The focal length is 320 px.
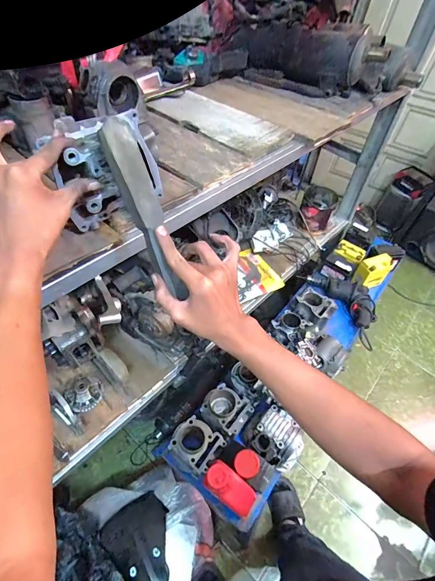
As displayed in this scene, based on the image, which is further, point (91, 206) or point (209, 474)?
point (209, 474)

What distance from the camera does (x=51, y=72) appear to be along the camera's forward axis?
562 mm

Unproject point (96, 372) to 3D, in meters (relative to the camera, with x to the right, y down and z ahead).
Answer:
(-0.338, 0.231, 0.887)

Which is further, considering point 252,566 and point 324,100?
point 252,566

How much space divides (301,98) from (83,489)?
148.4cm

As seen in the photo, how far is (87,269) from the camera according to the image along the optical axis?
0.446 metres

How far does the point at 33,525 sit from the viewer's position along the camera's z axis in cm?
21.9

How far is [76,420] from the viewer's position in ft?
2.726

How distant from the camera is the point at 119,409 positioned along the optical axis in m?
0.873

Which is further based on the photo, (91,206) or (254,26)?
(254,26)

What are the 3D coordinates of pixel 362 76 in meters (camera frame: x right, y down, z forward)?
(0.409, -0.603, 0.879)

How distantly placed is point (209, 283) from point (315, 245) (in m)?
1.090

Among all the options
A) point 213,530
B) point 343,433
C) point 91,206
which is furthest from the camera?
point 213,530

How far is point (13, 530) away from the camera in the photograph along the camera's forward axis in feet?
0.679

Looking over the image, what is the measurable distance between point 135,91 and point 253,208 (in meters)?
0.641

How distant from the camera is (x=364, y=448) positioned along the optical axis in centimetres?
33.9

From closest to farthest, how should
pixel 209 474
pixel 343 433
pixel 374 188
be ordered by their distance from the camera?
pixel 343 433
pixel 209 474
pixel 374 188

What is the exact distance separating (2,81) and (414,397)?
1.790m

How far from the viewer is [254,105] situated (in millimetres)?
834

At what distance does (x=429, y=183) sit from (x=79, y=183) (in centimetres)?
217.8

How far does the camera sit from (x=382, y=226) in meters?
2.165

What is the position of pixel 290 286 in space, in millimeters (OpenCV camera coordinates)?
(328, -20, 1402)

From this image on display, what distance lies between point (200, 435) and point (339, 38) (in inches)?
41.72
